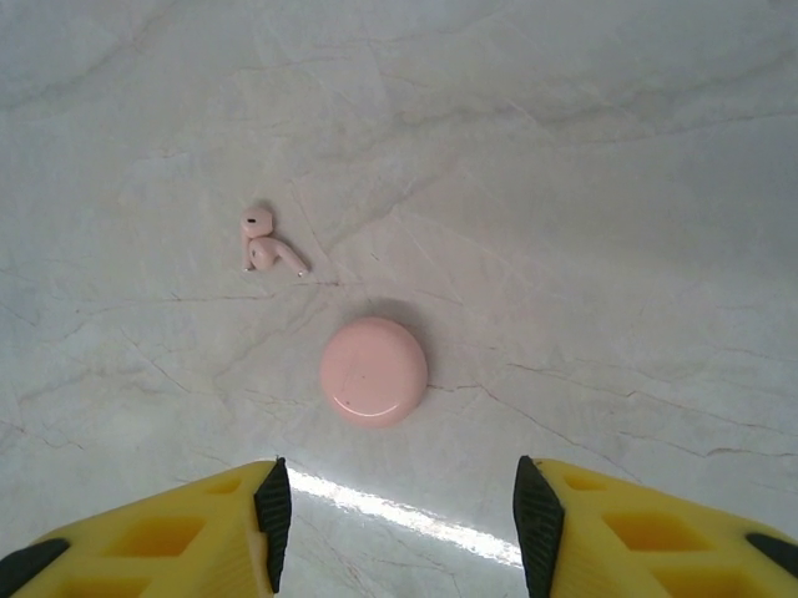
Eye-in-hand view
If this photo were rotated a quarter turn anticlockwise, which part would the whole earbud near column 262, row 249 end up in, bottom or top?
bottom
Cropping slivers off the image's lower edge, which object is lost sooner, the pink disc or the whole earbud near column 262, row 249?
the pink disc
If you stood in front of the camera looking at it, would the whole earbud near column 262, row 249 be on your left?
no
